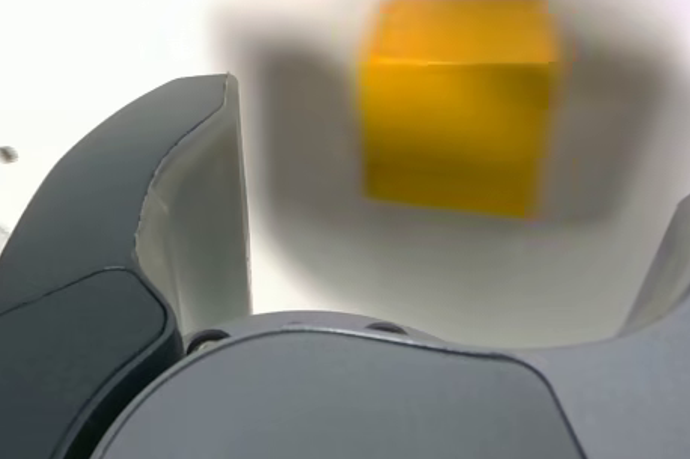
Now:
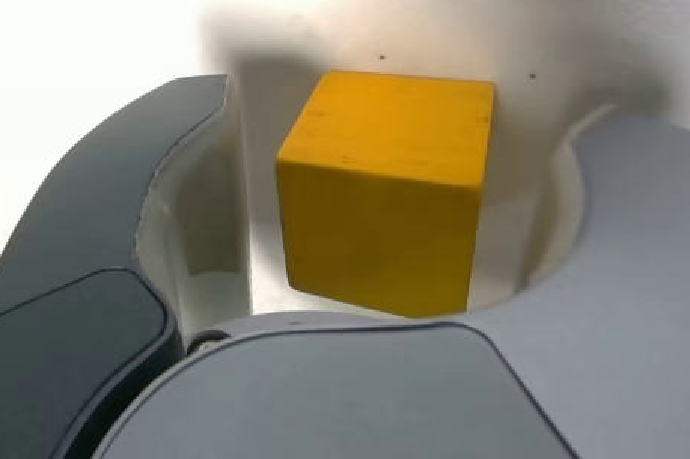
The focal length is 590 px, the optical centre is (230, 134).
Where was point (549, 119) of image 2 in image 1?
[596, 32]
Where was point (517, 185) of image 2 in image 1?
[564, 103]
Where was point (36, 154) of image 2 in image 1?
[76, 116]
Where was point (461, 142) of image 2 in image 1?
[530, 40]
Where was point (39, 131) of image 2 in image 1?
[81, 91]
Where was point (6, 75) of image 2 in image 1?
[51, 34]
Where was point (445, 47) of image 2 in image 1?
out of view
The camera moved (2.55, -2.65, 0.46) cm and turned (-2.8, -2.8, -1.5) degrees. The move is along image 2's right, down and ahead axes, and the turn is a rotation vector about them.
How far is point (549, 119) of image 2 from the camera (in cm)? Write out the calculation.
Same point in image 1: (596, 32)
Lens distortion: small
Corrected for the turn = (596, 32) rotated by (2.8, 2.8, 1.5) degrees = (644, 9)
Shift in y = 9 − 119 = -110 px
Pixels from centre = 9 − 134 = -125 px
Depth = (focal length × move down − pixels from centre × move ahead) / shift = (590 × (-2.65) − (-125) × 0.46) / (-110) = (-1563.5 − (-57.5)) / (-110) = -1506 / (-110) = 13.7 cm
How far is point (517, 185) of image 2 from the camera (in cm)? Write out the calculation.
Same point in image 1: (564, 103)
Lens distortion: small
Corrected for the turn = (564, 103) rotated by (2.8, 2.8, 1.5) degrees = (606, 82)
Shift in y = 82 − 185 = -103 px
Pixels from centre = 82 − 134 = -52 px
Depth = (focal length × move down − pixels from centre × move ahead) / shift = (590 × (-2.65) − (-52) × 0.46) / (-103) = (-1563.5 − (-23.92)) / (-103) = -1539.58 / (-103) = 14.9 cm
